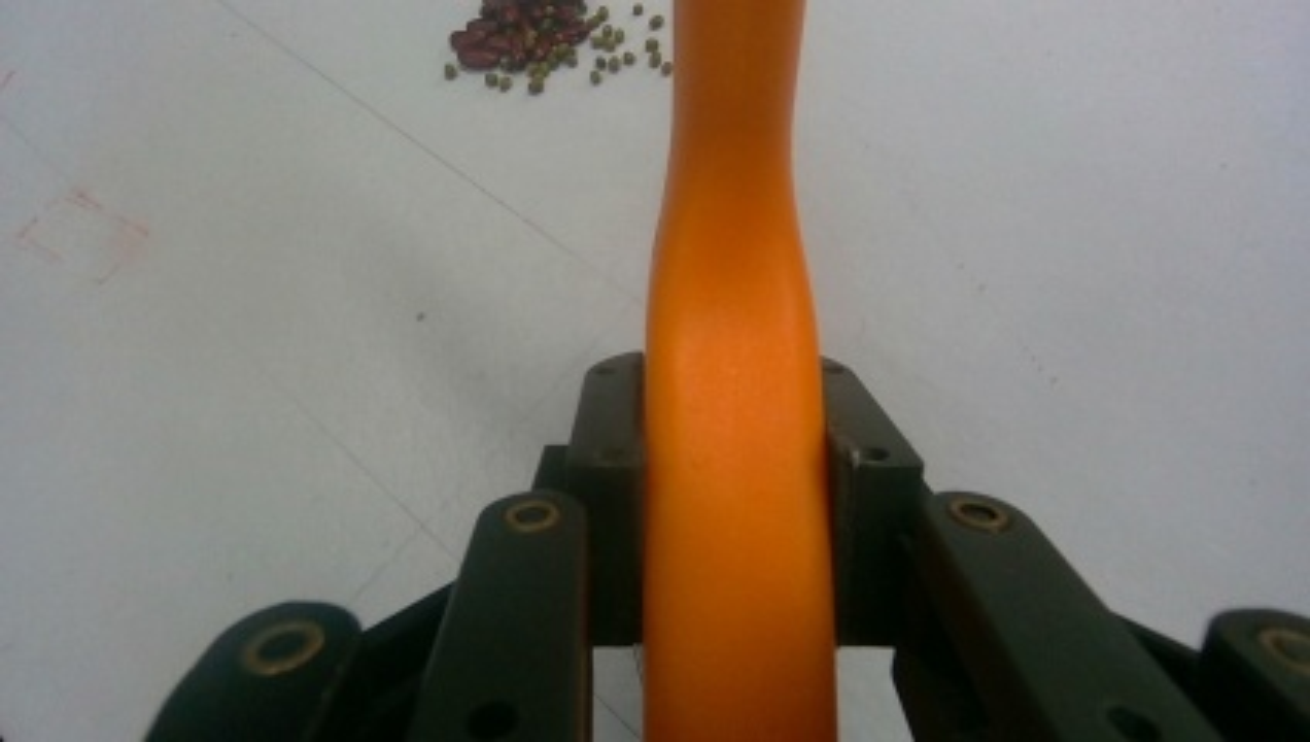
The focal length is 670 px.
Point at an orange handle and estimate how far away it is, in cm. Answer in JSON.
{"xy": [739, 564], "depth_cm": 7.6}
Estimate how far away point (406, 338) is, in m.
0.214
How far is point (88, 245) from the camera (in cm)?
23.4
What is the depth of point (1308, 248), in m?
0.209
